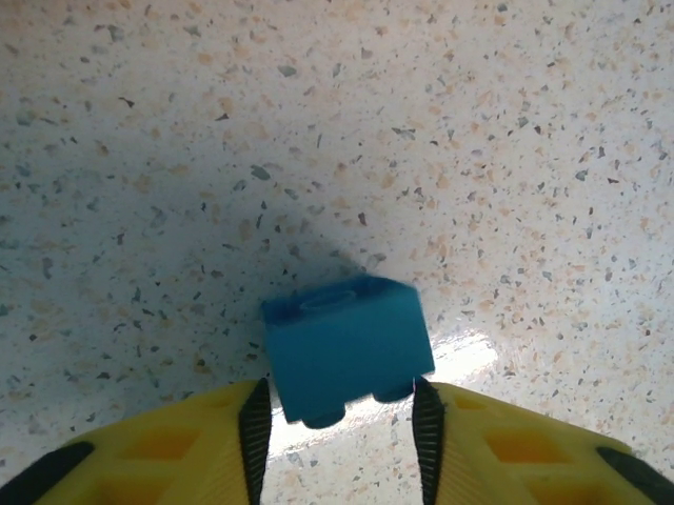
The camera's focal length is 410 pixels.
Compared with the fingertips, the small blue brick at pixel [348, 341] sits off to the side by 0.001 m right.
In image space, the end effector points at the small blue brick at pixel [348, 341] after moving up.
